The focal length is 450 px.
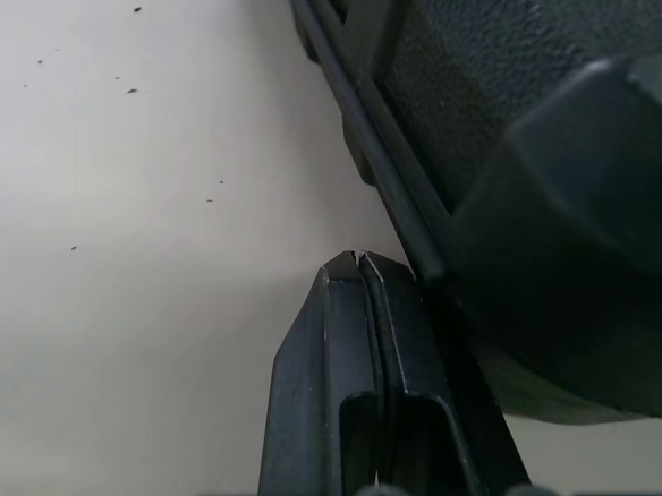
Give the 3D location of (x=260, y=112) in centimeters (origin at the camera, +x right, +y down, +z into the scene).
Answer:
(-1.9, -3.7, 12.0)

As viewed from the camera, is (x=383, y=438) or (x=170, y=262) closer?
(x=383, y=438)

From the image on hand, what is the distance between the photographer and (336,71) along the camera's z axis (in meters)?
0.094

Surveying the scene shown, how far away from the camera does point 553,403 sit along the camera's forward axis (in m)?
0.076

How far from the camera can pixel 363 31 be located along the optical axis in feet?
0.258

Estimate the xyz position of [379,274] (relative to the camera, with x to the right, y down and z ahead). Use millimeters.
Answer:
(8, 4, 75)

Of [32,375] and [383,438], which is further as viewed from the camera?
[32,375]

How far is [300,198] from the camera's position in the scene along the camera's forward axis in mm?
108

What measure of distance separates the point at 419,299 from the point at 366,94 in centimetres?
3.9

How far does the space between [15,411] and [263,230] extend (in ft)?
0.196

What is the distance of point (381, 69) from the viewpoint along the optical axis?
0.077m

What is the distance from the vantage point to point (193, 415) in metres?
0.083

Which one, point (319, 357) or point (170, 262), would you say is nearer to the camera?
point (319, 357)

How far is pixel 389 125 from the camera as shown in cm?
7.7

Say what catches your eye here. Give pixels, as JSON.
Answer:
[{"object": "case wall", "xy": [527, 140]}]

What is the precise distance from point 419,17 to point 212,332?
6.8cm

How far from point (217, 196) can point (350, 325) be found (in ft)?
0.185

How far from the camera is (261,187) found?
0.109 metres
